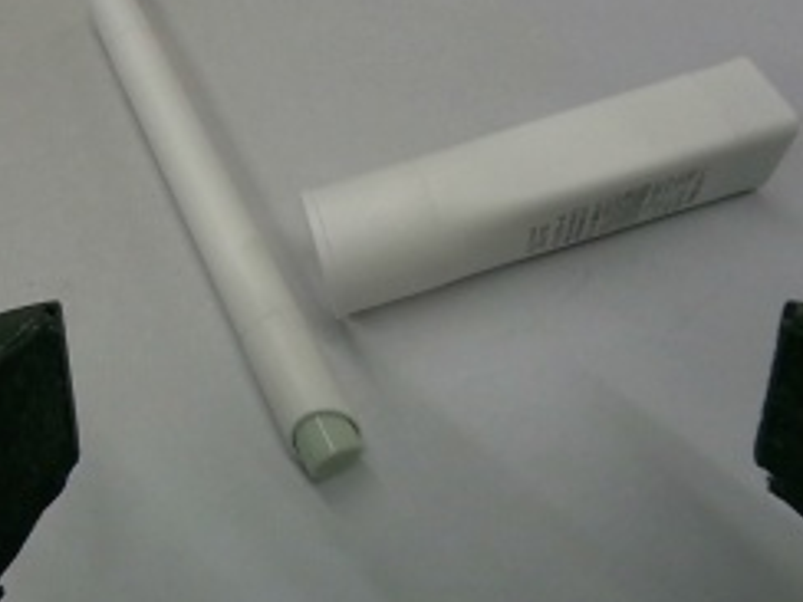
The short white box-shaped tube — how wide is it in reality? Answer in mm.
23 mm
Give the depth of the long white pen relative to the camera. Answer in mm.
121 mm
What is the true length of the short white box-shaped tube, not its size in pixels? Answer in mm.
88 mm
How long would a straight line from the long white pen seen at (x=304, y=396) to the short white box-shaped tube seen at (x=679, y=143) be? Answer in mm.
79 mm
